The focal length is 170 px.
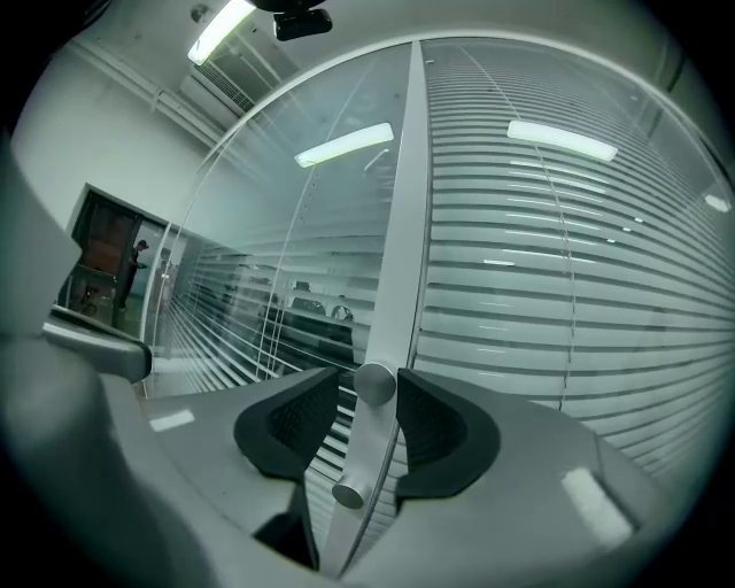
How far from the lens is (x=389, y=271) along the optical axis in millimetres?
131

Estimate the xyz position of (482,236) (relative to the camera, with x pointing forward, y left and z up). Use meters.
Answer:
(0.136, -0.104, 0.049)

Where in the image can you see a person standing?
(130, 271)

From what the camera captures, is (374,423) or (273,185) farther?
(273,185)

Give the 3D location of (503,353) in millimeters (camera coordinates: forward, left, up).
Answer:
(111, -106, -50)

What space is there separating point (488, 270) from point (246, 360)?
1.101ft

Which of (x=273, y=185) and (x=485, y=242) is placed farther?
(x=273, y=185)

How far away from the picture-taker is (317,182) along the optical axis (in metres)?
0.250

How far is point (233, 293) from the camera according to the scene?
27.9cm

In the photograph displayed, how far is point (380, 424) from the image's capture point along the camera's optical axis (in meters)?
0.111

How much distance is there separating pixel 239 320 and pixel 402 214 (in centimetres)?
30.0

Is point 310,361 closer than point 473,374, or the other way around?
point 473,374

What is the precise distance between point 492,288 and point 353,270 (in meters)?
0.137

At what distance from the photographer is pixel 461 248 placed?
14.1 cm

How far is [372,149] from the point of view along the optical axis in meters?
0.221

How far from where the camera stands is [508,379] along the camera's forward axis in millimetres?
106

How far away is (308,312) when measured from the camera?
20.0cm

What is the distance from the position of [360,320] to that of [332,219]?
138 millimetres

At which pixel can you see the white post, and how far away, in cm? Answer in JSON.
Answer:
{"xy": [396, 265], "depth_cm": 13.1}
